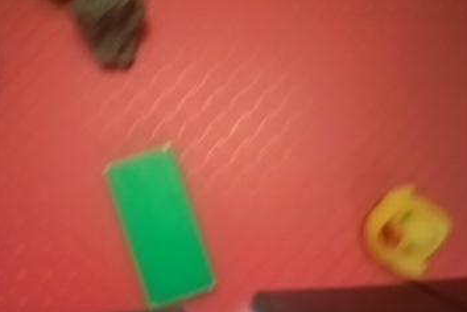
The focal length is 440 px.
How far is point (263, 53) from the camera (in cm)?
19.9
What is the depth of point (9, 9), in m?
0.195
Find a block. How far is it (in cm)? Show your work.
Location: (160, 226)
Edge pixels: (136, 155), (184, 298)
Span in pixels = √((184 - 136)² + (298 - 155)²) = 151 px
Real span ≈ 6.3 cm
Distance from the camera = focal length × real span / span in pixels = 440 × 6.3 / 151 = 18.4 cm
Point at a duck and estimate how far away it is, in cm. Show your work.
Location: (406, 232)
Edge pixels: (373, 209), (435, 251)
Span in pixels = √((435 - 373)² + (251 - 209)²) = 75 px
Real span ≈ 3.2 cm
Distance from the camera = focal length × real span / span in pixels = 440 × 3.2 / 75 = 18.8 cm
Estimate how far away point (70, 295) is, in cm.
19.0
